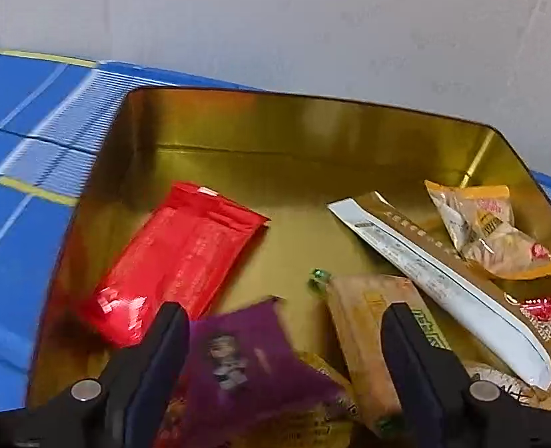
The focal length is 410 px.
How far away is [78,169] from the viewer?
25.4cm

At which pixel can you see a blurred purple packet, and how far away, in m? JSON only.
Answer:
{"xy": [250, 367], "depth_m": 0.128}

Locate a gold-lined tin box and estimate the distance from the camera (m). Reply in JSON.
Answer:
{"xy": [293, 134], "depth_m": 0.279}

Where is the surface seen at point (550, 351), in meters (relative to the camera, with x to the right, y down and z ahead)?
(0.141, 0.069, 0.171)

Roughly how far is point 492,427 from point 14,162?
0.30m

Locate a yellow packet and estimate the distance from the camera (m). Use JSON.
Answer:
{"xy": [490, 232], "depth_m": 0.223}

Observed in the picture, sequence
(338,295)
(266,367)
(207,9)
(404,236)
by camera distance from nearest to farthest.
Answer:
(266,367)
(338,295)
(404,236)
(207,9)

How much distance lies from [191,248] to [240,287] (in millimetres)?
34

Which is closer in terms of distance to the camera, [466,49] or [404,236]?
[404,236]

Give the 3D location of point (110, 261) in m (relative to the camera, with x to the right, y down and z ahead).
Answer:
(-0.090, 0.021, 0.211)

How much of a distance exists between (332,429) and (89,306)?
0.12 meters

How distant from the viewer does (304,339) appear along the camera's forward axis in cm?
19.9

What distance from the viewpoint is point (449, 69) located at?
0.34 meters

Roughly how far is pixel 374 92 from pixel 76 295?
31.7cm

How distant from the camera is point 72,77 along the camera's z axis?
32.8 cm

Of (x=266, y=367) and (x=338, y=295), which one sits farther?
(x=338, y=295)

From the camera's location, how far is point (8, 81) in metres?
0.32

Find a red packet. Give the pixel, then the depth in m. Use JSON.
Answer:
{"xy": [177, 261], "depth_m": 0.193}

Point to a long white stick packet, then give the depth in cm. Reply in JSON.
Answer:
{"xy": [439, 281], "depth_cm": 20.5}

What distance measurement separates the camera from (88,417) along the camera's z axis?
6.8 centimetres

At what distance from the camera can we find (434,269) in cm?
21.2

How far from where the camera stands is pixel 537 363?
16.5 centimetres
